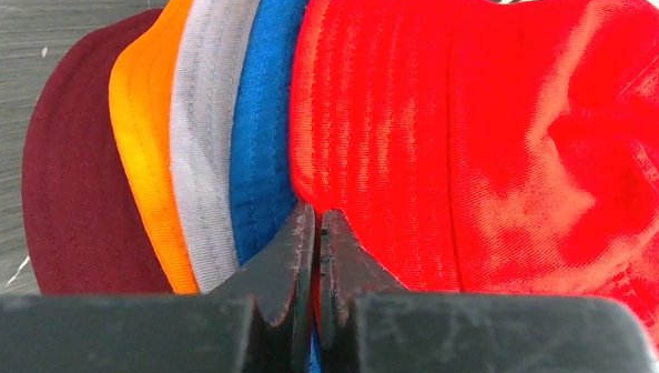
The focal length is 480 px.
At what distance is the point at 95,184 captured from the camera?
18.3 cm

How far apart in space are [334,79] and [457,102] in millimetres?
40

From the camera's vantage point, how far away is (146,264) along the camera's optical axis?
17.9cm

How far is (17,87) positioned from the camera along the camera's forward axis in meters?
0.264

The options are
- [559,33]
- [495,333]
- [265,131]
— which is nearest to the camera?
[495,333]

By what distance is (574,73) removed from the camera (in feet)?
0.554

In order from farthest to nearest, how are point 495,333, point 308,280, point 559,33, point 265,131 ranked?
point 559,33
point 265,131
point 308,280
point 495,333

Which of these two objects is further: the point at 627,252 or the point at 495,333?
the point at 627,252

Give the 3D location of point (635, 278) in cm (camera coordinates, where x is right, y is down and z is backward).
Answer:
(11.1, 3.3, -17.7)

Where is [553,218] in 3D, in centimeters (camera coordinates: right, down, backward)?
(7.2, 1.0, -15.7)

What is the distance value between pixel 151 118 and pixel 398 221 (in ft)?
0.297

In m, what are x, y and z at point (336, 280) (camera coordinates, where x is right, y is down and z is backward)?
(0.001, 0.017, -0.087)

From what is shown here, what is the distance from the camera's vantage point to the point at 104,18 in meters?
0.302

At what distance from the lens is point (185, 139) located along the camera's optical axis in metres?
0.150

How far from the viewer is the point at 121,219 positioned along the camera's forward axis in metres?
0.181

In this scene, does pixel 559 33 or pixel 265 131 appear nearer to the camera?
pixel 265 131

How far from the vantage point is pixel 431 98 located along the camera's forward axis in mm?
154

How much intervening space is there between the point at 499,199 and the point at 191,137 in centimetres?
9.9

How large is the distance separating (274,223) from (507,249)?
7.3cm

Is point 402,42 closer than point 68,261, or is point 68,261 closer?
point 402,42

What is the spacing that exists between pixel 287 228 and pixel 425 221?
5.0 centimetres

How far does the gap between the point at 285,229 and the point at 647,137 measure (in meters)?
0.140

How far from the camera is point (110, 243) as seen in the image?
181 millimetres
